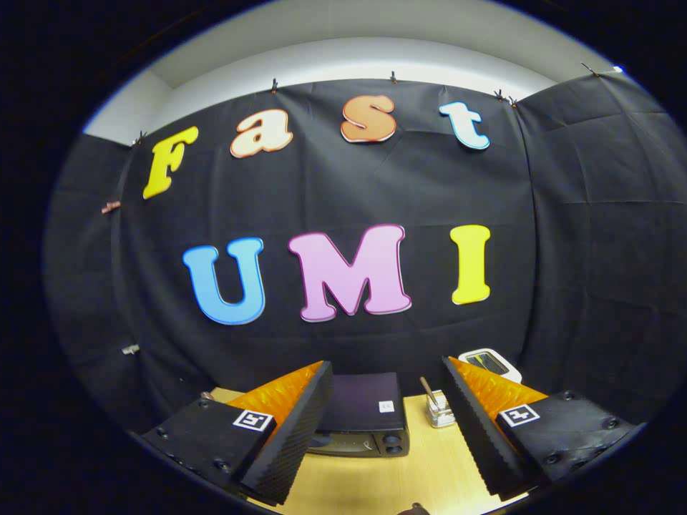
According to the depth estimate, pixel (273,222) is 69 cm from the camera.
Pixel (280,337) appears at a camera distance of 70 cm.
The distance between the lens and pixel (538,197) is 61 cm.
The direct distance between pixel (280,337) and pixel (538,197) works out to 111 cm.
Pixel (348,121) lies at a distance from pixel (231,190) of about 48 cm.
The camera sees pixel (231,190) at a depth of 69 cm.
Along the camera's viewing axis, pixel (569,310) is 50 cm out.
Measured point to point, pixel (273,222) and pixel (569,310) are 109 cm apart.
